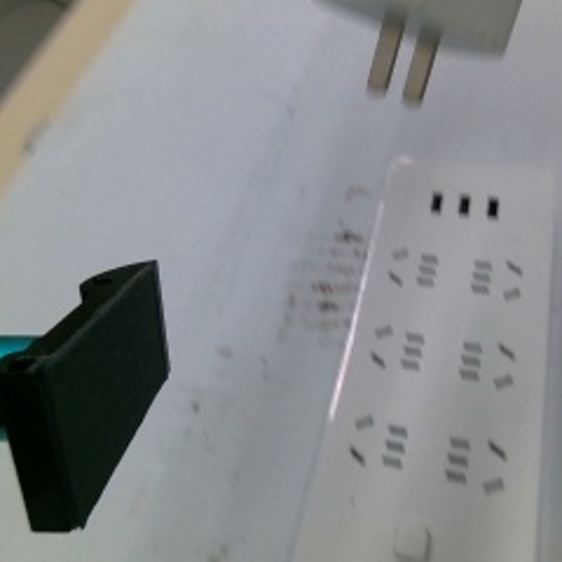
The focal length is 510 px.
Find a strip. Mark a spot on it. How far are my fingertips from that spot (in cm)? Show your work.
Where the fingertips would meet: pixel (371, 314), depth ≈ 11.4 cm
Strip: pixel (439, 361), depth ≈ 22.2 cm
Forward = object depth − fingertip depth = 22.2 − 11.4 = 10.8 cm
Right of the fingertips ≈ 3.9 cm
Down from the fingertips ≈ 2.8 cm
Straight-line distance = √(forward² + right² + down²) = √(10.8² + 3.9² + 2.8²) = 11.8 cm
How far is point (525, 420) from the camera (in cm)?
20.4
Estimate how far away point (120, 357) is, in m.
0.086
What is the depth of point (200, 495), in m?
0.239
